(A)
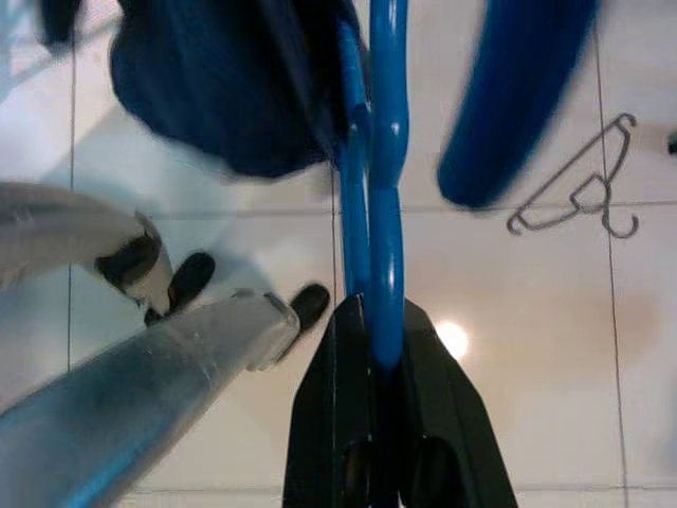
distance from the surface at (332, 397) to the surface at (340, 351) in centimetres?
About 1.0 cm apart.
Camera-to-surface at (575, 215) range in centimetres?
Around 79.2 cm.
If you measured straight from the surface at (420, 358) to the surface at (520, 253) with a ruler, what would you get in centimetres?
78.8 cm or so.
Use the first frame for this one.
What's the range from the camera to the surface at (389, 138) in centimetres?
Close to 7.8 cm.
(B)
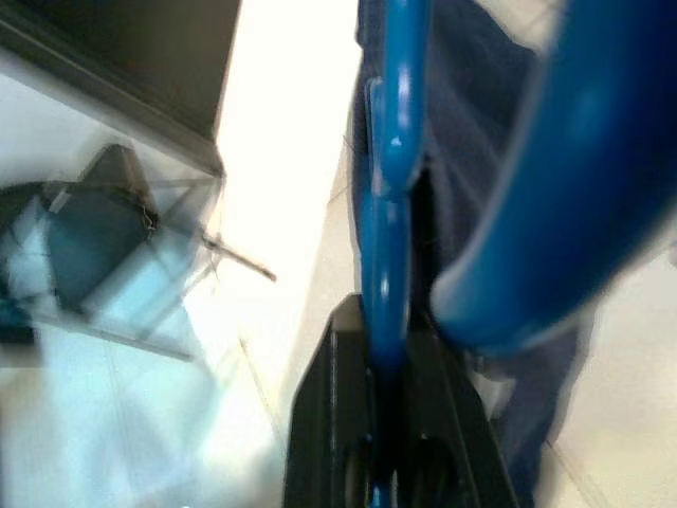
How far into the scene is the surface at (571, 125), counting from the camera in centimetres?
The depth is 8.3 cm.
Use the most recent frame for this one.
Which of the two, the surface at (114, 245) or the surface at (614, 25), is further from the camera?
The surface at (114, 245) is deeper.
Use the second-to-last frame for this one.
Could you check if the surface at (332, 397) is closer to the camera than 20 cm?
yes
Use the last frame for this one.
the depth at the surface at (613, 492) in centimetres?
That's 68.6 cm.
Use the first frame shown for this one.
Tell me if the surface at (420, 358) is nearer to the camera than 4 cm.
no
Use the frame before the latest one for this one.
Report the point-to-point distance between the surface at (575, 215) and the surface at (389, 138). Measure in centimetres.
Roughly 83.6 cm in a straight line.
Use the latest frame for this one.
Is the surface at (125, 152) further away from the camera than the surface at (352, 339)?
yes
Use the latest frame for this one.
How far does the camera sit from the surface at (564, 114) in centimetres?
Its depth is about 8.4 cm.
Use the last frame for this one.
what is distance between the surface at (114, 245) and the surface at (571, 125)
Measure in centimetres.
They're about 98.3 cm apart.
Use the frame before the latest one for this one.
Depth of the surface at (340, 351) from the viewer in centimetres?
About 7.6 cm.
